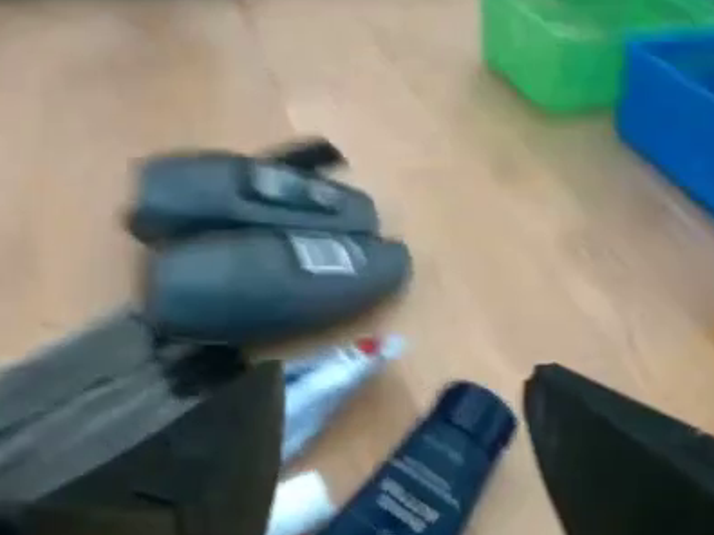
please estimate depth for the dark blue tube at x=396, y=487
I need it in centimeters. No need to be exact. Answer in JSON. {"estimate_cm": 18}
Does the gap between the lens and point x=89, y=414 exceed 43 centimetres? Answer in JSON. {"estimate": false}
How do point x=622, y=140 and point x=120, y=168 compare, which is closer to the camera? Answer in JSON. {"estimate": "point x=120, y=168"}
Depth to point x=369, y=434, please. I need it in centimeters. No need to be exact. Answer in JSON. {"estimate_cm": 22}
does the camera sit more than 48 centimetres from point x=503, y=143
Answer in JSON. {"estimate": false}
Would you say point x=653, y=192 or point x=456, y=320 is farther from the camera? Answer in JSON. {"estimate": "point x=653, y=192"}
